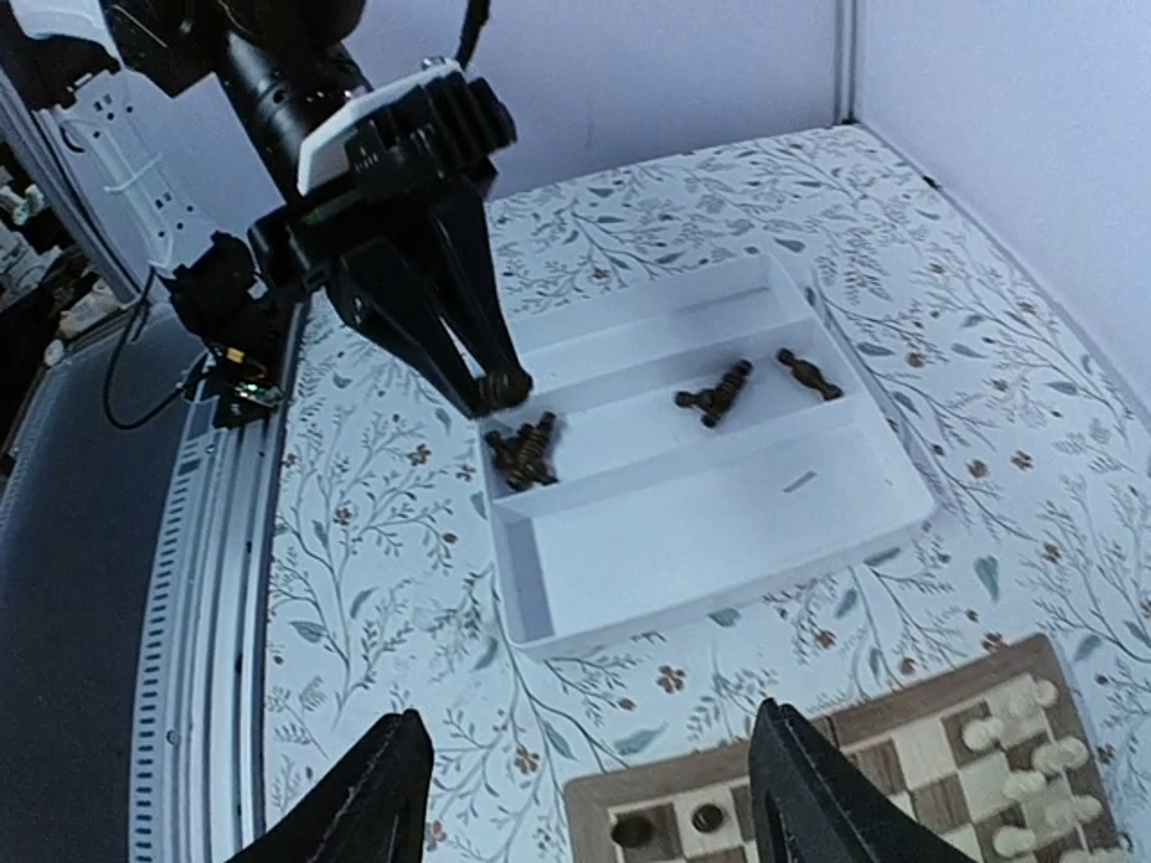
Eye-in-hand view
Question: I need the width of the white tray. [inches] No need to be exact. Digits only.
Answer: 10

